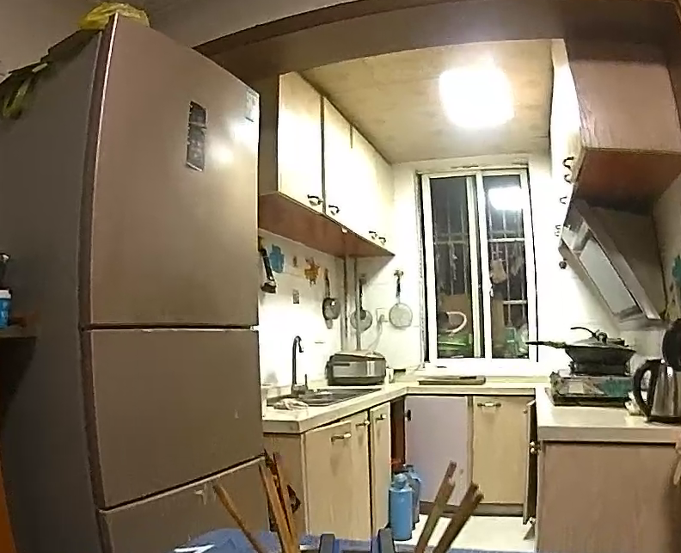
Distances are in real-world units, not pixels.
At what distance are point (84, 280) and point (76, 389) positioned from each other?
212 mm

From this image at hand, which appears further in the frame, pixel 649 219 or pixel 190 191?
pixel 649 219

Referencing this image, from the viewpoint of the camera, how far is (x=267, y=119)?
217.5cm

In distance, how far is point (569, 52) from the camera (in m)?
1.594

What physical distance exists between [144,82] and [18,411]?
78.9 cm

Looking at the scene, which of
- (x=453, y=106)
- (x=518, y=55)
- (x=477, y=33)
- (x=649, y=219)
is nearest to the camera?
(x=477, y=33)

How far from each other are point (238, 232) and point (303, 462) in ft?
2.853

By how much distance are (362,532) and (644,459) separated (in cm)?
140.4

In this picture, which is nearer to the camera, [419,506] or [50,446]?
[50,446]

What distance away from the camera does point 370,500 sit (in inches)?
94.23

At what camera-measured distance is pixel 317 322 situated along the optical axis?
3315mm

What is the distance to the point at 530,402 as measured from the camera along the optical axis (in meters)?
2.812

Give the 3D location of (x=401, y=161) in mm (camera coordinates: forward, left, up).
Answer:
(3768, -432, 846)

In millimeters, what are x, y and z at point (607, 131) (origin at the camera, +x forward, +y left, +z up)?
(1531, -843, 518)

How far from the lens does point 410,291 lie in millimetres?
3648

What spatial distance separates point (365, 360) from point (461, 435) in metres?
0.755

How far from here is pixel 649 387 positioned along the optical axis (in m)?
1.520

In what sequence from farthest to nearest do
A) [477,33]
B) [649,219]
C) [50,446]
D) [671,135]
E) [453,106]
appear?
[453,106] → [649,219] → [477,33] → [671,135] → [50,446]

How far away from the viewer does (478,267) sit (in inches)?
142.79

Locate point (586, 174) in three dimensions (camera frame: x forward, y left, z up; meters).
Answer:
(1.795, -0.890, 0.420)

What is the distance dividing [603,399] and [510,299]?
1656 millimetres

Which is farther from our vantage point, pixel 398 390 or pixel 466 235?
pixel 466 235

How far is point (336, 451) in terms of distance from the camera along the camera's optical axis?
2043 mm
